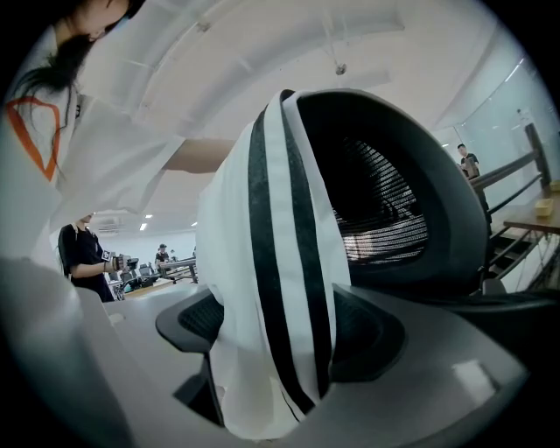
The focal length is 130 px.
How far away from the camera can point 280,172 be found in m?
0.09

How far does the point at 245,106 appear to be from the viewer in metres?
1.88

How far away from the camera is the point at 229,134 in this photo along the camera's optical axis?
2.40 m

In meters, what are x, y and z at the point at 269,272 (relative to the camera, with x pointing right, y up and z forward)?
(-0.007, -0.034, 0.085)

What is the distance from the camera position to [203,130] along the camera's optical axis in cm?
206.0

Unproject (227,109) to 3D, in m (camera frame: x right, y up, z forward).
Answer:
(-0.944, 1.994, 1.824)

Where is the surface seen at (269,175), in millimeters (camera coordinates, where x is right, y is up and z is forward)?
(-8, 35, 95)

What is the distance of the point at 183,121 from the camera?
5.449 feet

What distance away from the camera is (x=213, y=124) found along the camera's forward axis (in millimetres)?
2029

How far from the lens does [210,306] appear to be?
0.09 m

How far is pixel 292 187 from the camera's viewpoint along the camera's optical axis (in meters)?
0.09

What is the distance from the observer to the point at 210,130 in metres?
2.13
